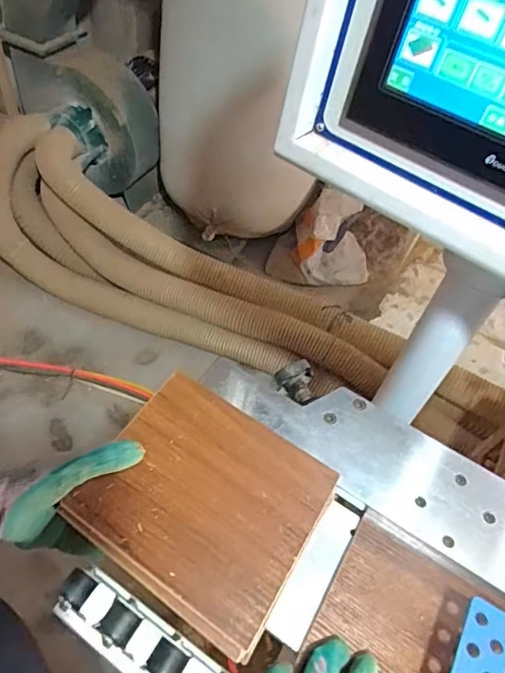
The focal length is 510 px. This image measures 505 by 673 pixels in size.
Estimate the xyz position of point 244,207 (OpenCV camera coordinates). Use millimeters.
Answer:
(-33, -515, 2010)

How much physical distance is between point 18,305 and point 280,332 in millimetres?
985

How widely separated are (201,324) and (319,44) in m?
1.441

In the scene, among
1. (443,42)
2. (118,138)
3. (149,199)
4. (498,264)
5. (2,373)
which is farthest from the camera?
(149,199)

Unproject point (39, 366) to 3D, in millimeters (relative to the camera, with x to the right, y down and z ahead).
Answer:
(-717, 99, 1690)

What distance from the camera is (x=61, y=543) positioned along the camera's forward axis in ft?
1.503

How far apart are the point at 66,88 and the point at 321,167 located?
69.00 inches

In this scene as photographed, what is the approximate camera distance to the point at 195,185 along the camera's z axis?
6.789 ft

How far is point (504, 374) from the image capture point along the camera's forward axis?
1.863 meters

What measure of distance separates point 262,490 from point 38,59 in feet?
6.537

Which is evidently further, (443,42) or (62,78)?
(62,78)

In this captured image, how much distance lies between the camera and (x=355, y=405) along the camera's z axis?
56.6cm

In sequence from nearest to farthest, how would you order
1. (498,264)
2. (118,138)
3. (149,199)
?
1. (498,264)
2. (118,138)
3. (149,199)

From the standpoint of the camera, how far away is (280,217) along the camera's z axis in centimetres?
199.9

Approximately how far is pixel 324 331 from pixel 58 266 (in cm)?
102.9

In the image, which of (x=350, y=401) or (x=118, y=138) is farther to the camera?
(x=118, y=138)

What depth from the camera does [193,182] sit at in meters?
2.072

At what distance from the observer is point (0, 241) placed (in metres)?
1.897

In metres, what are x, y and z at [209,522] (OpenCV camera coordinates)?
(-0.037, 0.153, 0.430)

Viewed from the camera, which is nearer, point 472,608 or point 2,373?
point 472,608

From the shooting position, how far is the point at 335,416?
555mm

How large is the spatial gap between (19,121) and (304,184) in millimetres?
1047

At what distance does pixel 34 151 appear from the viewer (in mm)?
1757
